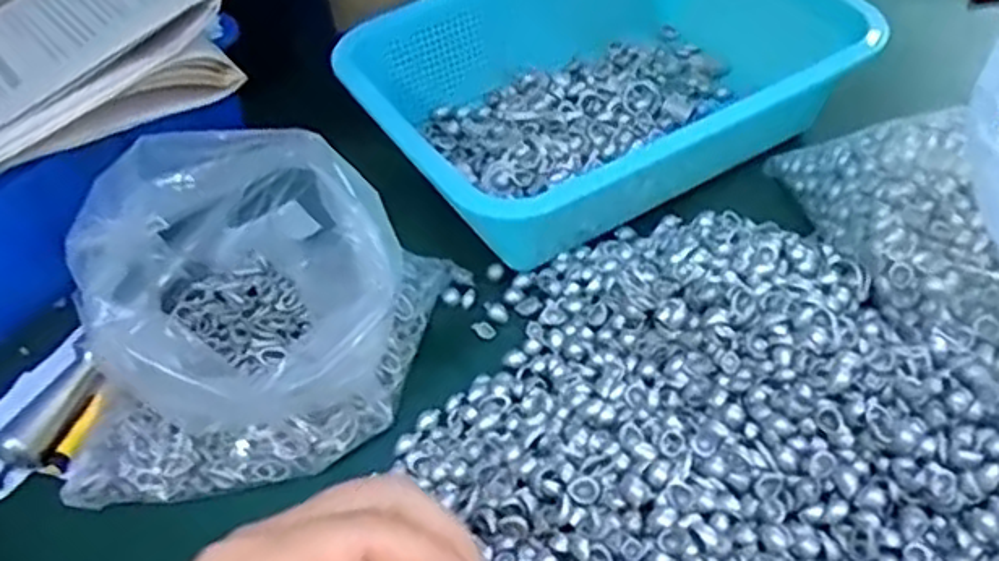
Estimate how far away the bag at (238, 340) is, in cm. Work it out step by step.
Edge pixels: (69, 271), (466, 274)
Physical span ≈ 18.1 cm
Span in the image = sqrt((466 - 69)^2 + (274 - 271)^2) = 397 px
Focal length ≈ 940 px
Distance = focal length * physical span / span in the image = 940 * 18.1 / 397 = 42.9 cm
